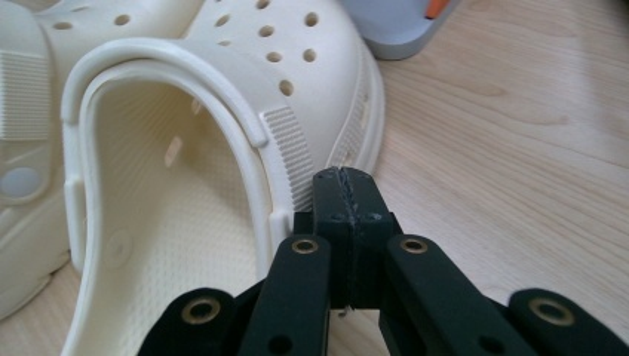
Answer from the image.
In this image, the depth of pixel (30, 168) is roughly 160 mm.
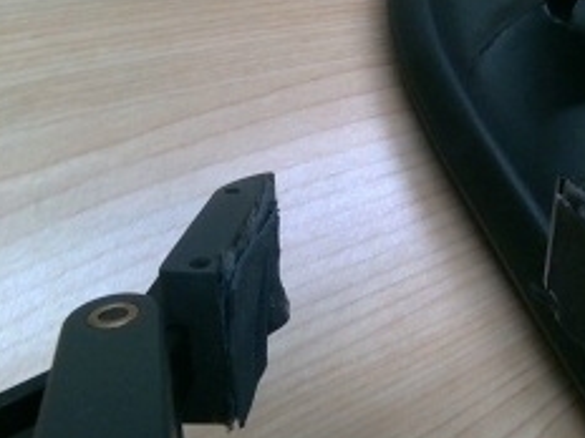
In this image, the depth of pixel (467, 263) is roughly 159 mm.
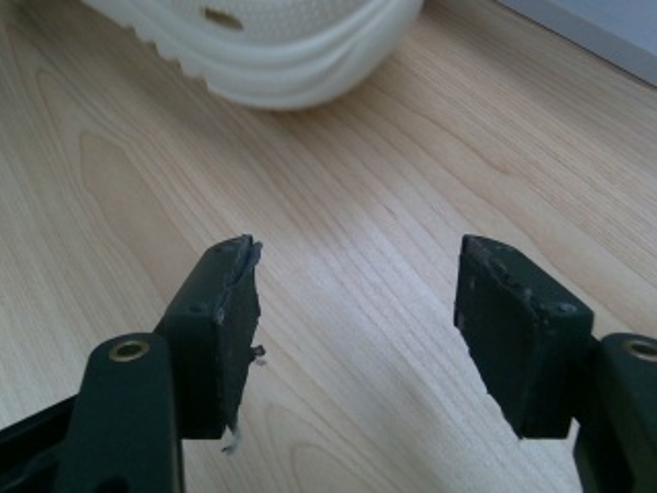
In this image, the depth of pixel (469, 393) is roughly 146 mm.
